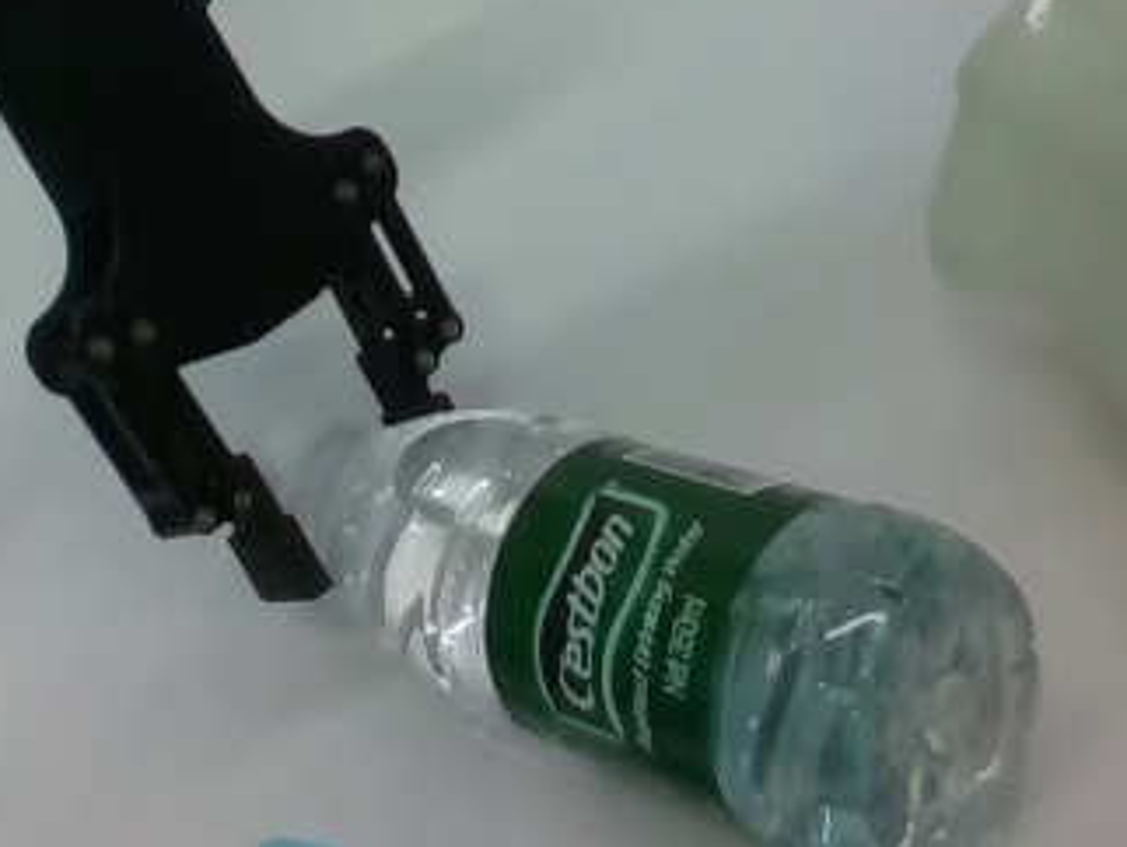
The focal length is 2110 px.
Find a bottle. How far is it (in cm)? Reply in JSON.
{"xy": [810, 656], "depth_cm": 33.9}
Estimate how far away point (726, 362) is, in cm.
50.5
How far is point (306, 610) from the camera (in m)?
0.491
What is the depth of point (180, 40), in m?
0.424
